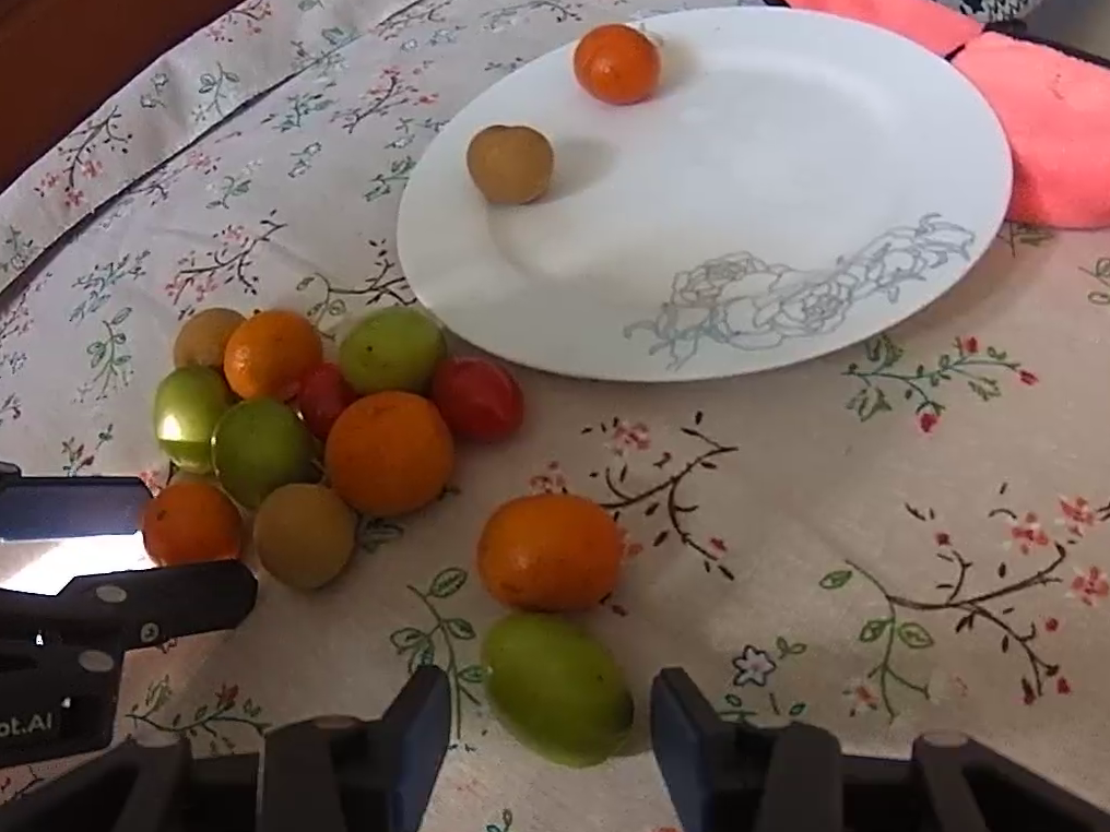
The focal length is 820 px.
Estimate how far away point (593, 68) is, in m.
0.274
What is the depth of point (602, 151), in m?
0.274
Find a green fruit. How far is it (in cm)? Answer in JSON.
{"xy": [559, 694], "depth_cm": 14.2}
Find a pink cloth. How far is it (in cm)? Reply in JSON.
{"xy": [1106, 147], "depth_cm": 18.9}
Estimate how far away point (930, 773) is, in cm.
7.7
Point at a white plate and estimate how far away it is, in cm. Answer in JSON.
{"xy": [815, 177], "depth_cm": 23.9}
